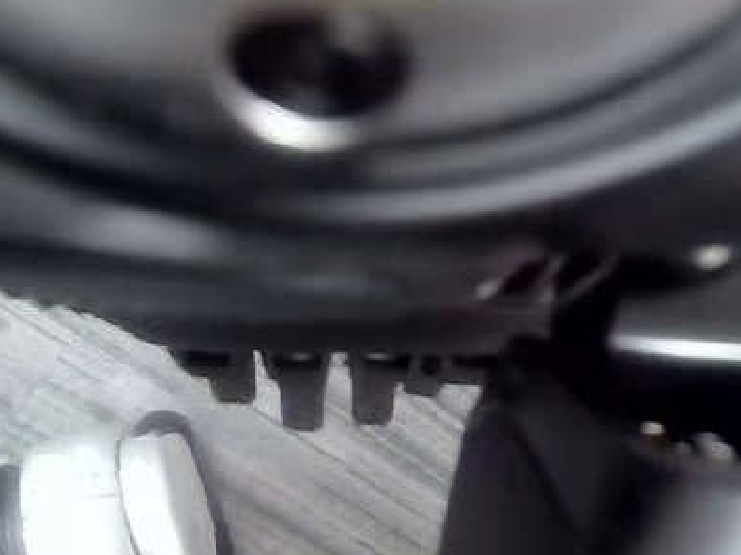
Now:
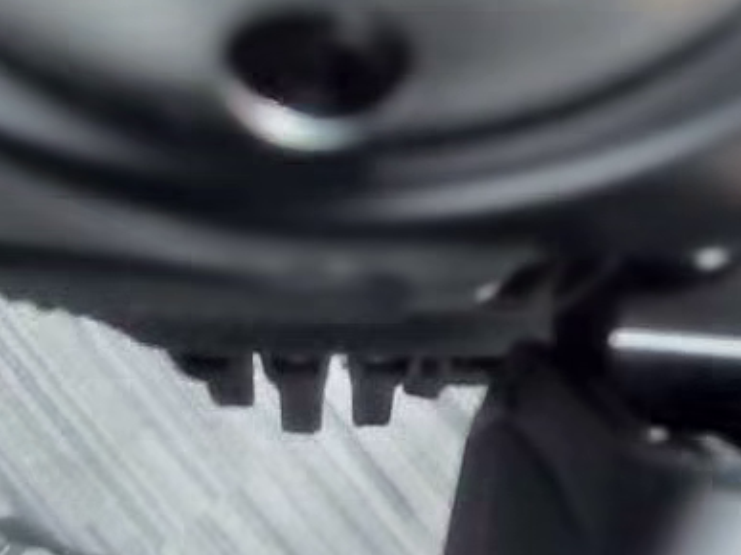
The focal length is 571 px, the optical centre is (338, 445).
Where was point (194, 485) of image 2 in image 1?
hidden
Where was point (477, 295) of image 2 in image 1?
on the gripper
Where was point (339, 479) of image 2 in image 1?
hidden
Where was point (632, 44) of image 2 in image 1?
moved
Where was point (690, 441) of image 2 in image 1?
on the gripper
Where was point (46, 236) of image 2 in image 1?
on the gripper
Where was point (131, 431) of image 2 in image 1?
hidden
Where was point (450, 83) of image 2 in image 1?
moved
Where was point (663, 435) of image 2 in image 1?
on the gripper
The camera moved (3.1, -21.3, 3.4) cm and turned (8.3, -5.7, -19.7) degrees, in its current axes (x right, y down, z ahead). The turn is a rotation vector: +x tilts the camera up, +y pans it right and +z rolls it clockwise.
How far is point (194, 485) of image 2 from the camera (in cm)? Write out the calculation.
In image 1: hidden, so can't triangulate
Depth: about 57.5 cm
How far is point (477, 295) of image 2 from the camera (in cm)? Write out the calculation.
In image 1: it moves with the camera, so can't triangulate
Depth: about 5.0 cm
